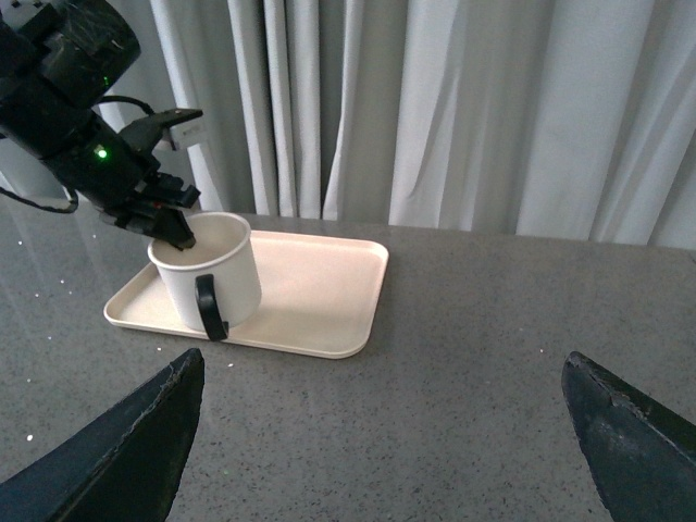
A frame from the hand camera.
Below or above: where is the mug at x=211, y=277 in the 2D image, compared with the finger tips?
Above.

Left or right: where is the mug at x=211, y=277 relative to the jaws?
Left.

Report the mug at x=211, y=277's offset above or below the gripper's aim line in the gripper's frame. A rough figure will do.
Down by 14 centimetres.

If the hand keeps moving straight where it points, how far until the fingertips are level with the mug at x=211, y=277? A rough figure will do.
Approx. 26 centimetres.

